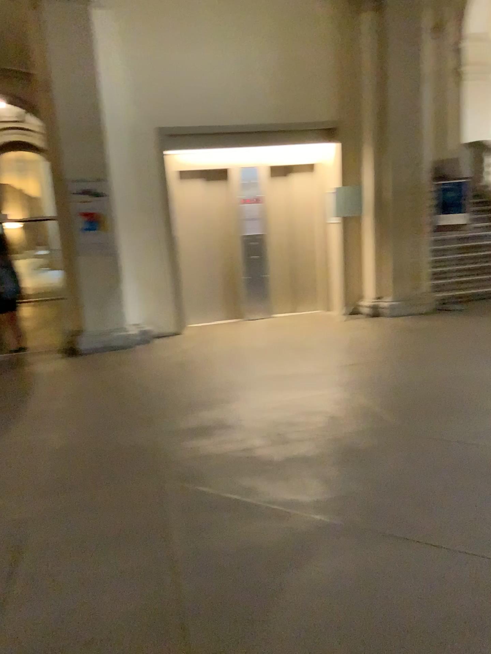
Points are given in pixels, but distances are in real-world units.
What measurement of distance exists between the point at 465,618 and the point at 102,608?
1.43 metres

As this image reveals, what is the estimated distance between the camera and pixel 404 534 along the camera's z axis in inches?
102

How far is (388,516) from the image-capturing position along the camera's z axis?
2.73 meters

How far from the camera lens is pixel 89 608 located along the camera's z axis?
223cm

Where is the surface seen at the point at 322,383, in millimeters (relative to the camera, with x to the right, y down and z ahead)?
(700, 570, 4891)

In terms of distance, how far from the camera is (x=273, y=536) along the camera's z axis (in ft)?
8.63

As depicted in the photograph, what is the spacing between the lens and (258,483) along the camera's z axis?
3174 millimetres

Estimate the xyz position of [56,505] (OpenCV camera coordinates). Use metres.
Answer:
(-1.05, 1.04, 3.05)

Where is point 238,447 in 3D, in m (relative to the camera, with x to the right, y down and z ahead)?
(-0.04, 0.86, 3.69)

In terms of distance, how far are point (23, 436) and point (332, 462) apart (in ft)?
7.54

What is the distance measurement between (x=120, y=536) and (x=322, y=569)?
1.02 metres

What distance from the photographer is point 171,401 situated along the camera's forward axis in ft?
15.4

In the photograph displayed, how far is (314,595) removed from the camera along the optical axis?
7.28 feet

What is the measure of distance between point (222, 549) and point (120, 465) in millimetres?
1192

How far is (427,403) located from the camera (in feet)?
13.7

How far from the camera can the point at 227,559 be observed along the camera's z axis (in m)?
2.48
